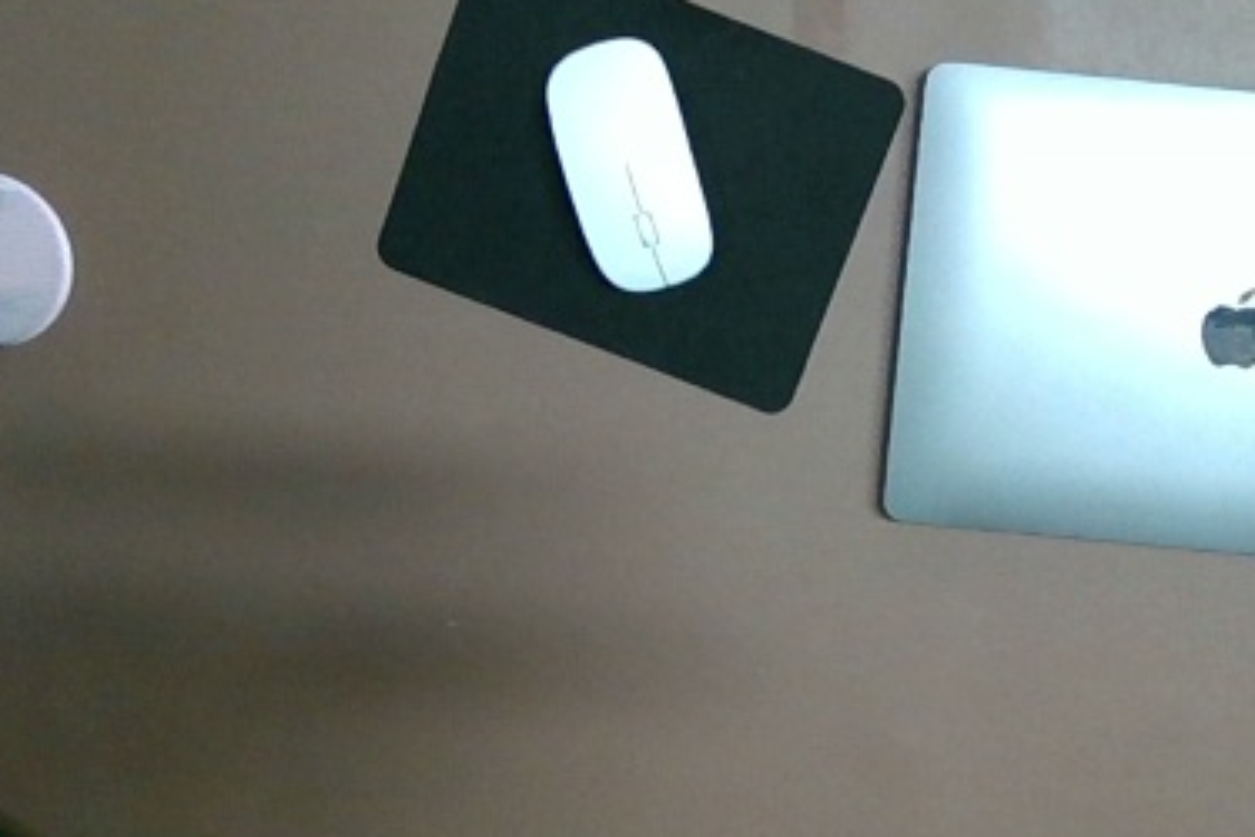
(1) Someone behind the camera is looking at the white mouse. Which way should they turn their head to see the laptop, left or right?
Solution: Right
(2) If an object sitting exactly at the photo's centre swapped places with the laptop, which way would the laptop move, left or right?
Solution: Left
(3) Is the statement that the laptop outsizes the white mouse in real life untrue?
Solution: No
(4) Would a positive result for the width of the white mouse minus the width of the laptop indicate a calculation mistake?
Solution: Yes
